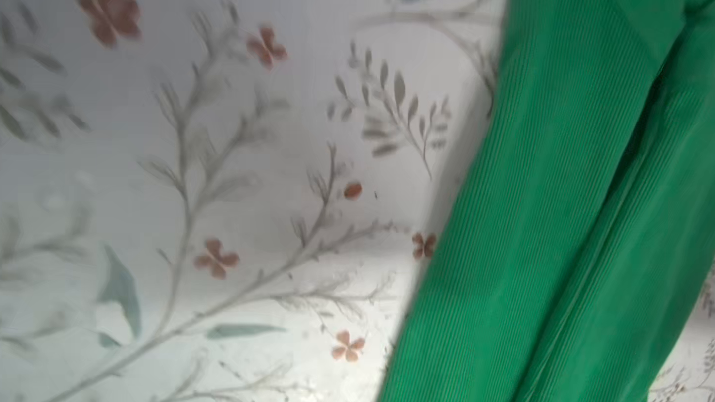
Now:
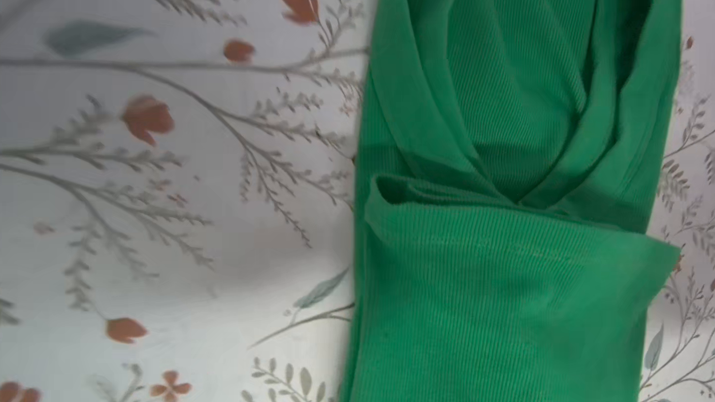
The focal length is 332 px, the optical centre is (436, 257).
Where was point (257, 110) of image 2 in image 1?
out of view
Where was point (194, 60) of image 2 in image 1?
out of view
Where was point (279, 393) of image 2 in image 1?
[372, 91]
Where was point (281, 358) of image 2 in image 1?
[378, 49]
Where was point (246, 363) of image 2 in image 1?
[343, 44]
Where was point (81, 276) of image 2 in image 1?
out of view
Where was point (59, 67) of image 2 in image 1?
out of view
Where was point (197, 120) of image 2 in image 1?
out of view
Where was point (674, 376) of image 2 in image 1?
out of view
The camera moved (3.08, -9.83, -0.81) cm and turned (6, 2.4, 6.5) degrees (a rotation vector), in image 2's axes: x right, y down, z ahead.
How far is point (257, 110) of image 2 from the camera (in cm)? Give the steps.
Same point in image 1: out of view, so can't triangulate
Depth by eye: about 13.5 cm
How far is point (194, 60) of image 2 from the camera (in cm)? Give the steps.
Same point in image 1: out of view, so can't triangulate
Depth by eye: about 12.7 cm
